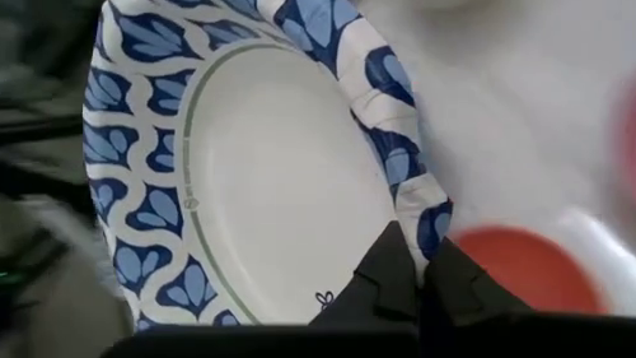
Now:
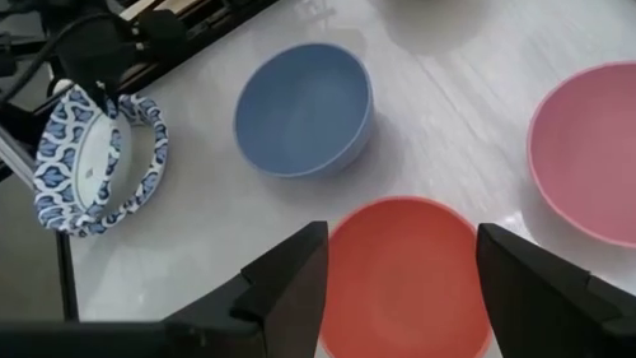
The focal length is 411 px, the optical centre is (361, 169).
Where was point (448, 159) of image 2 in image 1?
[517, 175]
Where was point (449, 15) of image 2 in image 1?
[490, 21]
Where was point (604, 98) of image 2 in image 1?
out of view
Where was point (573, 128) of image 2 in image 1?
out of view
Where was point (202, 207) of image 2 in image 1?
hidden
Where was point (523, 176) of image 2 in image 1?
[608, 182]
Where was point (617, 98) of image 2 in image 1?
out of view
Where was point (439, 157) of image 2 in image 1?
[506, 173]
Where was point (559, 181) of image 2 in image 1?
out of view
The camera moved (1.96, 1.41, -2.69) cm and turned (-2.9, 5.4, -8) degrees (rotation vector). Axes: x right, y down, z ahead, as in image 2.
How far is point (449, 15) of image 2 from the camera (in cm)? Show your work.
Same point in image 1: (490, 21)
Lens distortion: small
Without the rotation = (490, 21) rotated by (2.9, -5.4, 8) degrees = (471, 18)
Shift in x = 471 - 449 = 22 px
Pixels from centre = 471 - 361 = 110 px
Depth = (focal length * move right - pixels from centre * move ahead) / shift = (411 * 1.96 - 110 * (-2.69)) / 22 = (805.56 - (-295.9)) / 22 = 1101.46 / 22 = 50.1 cm
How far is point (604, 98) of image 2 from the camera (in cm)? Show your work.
Same point in image 1: out of view, so can't triangulate
Estimated depth: about 34.6 cm
